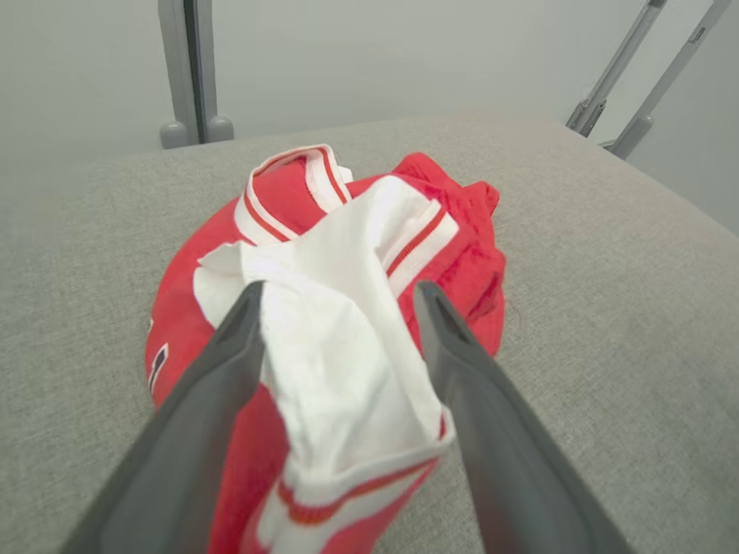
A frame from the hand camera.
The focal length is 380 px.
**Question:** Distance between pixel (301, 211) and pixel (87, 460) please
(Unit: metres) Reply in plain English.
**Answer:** Approximately 0.148 metres.

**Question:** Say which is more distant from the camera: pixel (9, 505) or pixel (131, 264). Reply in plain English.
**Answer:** I'd go with pixel (131, 264).

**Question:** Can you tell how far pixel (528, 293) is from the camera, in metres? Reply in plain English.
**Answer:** 0.259 metres, roughly.

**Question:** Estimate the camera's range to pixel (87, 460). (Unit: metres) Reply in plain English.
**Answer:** It's roughly 0.138 metres from the lens.

